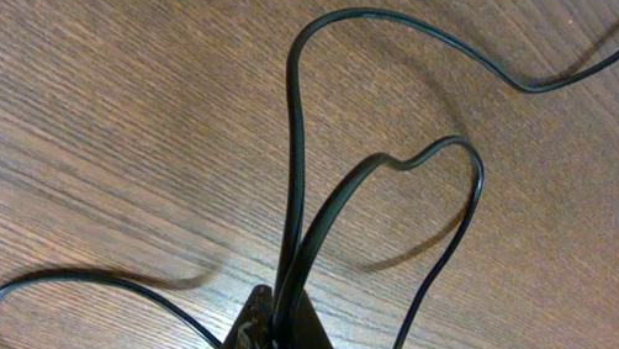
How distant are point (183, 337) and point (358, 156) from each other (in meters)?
0.110

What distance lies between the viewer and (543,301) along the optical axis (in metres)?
0.237

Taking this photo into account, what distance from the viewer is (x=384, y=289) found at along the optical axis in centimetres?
19.9

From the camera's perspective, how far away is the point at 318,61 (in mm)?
158

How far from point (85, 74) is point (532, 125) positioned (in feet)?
0.648

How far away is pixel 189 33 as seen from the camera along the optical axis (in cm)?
14.0

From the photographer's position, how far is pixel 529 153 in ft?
0.670

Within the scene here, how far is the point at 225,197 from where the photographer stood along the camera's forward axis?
0.161 meters

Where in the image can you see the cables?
(294, 128)

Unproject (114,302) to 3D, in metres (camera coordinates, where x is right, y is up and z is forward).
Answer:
(-0.079, -0.052, 0.159)

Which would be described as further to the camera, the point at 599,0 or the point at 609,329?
the point at 609,329

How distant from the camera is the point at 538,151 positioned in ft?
0.674

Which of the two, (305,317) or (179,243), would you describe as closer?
(305,317)

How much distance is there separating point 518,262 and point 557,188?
44 mm

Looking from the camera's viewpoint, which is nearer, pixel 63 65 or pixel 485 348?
pixel 63 65

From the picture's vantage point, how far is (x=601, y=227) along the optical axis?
235 millimetres

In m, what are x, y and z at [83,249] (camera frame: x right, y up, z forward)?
(-0.087, -0.029, 0.149)

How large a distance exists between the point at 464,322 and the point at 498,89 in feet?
0.408
